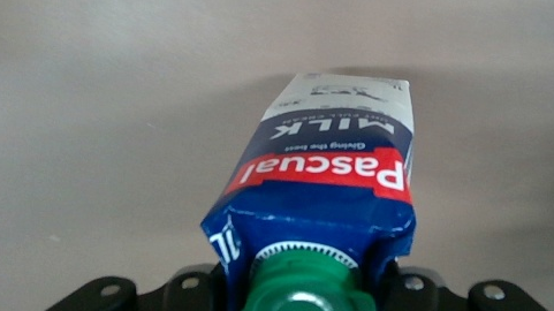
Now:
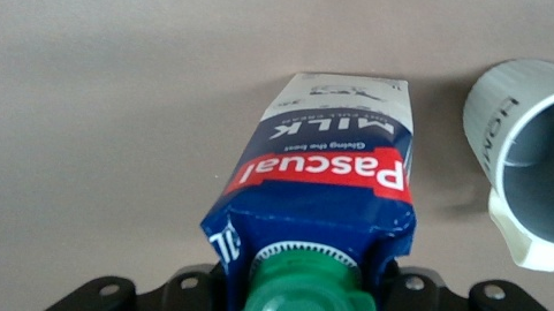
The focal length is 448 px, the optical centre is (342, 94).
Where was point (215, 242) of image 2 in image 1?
on the gripper
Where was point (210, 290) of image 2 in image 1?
on the gripper
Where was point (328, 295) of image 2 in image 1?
moved
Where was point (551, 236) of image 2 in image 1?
out of view
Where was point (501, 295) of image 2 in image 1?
on the gripper
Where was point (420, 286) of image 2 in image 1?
on the gripper
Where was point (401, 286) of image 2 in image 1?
on the gripper
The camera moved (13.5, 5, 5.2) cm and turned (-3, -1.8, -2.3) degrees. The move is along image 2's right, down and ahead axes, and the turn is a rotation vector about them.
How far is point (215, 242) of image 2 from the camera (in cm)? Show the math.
Same point in image 1: it moves with the camera, so can't triangulate
Estimated depth ≈ 11.5 cm
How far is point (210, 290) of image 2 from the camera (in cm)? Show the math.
Same point in image 1: it moves with the camera, so can't triangulate
Estimated depth ≈ 11.4 cm
